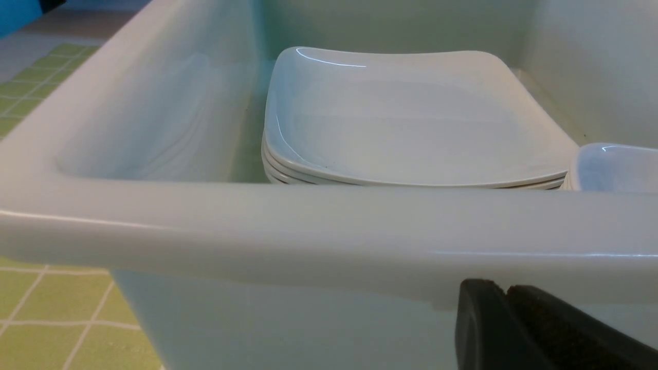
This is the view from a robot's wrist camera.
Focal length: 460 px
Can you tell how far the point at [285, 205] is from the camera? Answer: 12.6 centimeters.
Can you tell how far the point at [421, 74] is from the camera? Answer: 48.4 centimeters.
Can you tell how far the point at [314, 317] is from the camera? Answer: 16.6 centimeters.
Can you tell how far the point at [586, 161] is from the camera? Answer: 27.5 centimeters.
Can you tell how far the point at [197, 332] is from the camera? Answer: 20.0 centimeters.
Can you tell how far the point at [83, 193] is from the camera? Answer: 13.4 centimeters.
